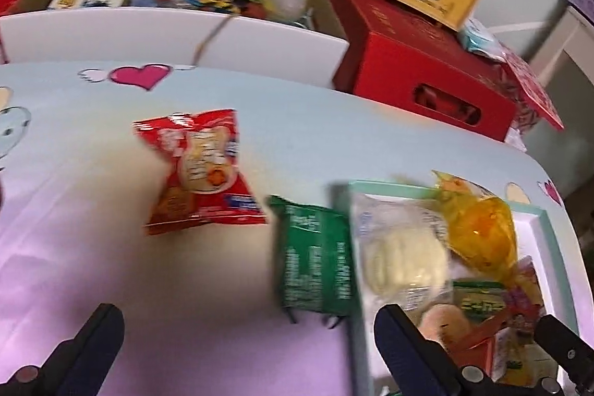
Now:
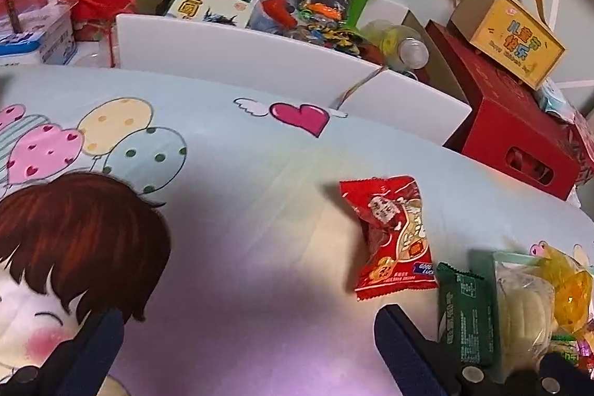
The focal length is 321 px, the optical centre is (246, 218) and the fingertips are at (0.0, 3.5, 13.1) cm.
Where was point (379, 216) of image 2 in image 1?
[165, 147]
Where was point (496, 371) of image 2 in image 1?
[358, 323]
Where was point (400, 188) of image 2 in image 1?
[212, 121]
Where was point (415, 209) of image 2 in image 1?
[208, 134]
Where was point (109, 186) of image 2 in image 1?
out of view
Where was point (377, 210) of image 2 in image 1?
[162, 141]
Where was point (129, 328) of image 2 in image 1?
out of view
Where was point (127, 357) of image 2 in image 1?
out of view
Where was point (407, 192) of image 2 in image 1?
[217, 123]
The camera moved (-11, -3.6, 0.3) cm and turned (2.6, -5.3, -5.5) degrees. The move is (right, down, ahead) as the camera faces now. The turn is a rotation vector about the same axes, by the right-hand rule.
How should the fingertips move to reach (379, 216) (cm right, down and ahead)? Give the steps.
Same point in image 1: (165, 147)
Lens distortion: small
Without the rotation = (165, 147) rotated by (-2.6, 5.3, 5.5) degrees = (203, 157)
Shift in x = 203 - 379 = -176 px
Pixels from centre = 203 - 246 = -43 px
Depth = (focal length * move right - pixels from centre * move ahead) / shift = (321 * (-11) - (-43) * 0.3) / (-176) = (-3531 - (-12.9)) / (-176) = -3518.1 / (-176) = 20.0 cm
Right of the camera: about 8.8 cm
Down from the camera: about -0.1 cm
Offset = (right, down, depth) - fingertips = (8.8, -0.1, 20.0) - (0.0, 3.5, 13.1) = (8.8, -3.6, 6.9) cm
Would the fingertips close on that exact spot? no
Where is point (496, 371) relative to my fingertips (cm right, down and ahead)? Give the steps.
Same point in image 1: (358, 323)
Lens distortion: too large to triangulate
Depth by eye: about 16.3 cm
Right of the camera: about 18.5 cm
Down from the camera: about 11.3 cm
Offset = (right, down, depth) - fingertips = (18.5, 11.3, 16.3) - (0.0, 3.5, 13.1) = (18.5, 7.8, 3.2) cm
Would the fingertips close on that exact spot? no
